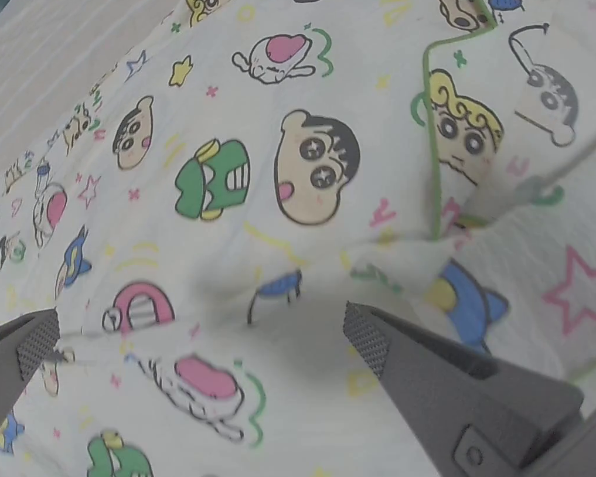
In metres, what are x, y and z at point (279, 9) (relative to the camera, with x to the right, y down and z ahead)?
(-0.002, -0.135, 0.152)

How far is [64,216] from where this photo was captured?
0.18m

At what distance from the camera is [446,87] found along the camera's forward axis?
0.12 meters

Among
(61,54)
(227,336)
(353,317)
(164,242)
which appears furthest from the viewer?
(61,54)

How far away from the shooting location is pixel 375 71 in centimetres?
13.1

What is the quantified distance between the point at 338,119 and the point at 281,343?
9.7cm

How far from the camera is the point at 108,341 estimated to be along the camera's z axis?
0.14 metres

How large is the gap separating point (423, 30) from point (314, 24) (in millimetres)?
59

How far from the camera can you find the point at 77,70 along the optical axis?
0.23m

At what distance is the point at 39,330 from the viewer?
0.218ft

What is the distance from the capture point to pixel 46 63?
25.7cm

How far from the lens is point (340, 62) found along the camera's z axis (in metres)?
0.14

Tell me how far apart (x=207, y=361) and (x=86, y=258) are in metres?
0.11

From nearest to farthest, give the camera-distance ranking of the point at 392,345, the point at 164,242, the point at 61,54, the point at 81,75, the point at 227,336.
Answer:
1. the point at 392,345
2. the point at 227,336
3. the point at 164,242
4. the point at 81,75
5. the point at 61,54

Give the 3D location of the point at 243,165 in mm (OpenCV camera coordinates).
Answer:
(-26, -36, 148)

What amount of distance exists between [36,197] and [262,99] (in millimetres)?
225

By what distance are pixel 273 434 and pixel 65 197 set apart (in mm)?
209

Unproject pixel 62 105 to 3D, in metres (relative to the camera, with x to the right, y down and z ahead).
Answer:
(-0.232, -0.127, 0.220)

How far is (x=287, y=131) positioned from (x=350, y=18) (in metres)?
0.07

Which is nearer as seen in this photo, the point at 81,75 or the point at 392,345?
the point at 392,345

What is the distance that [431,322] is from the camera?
10.3 centimetres

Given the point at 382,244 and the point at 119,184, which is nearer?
the point at 382,244
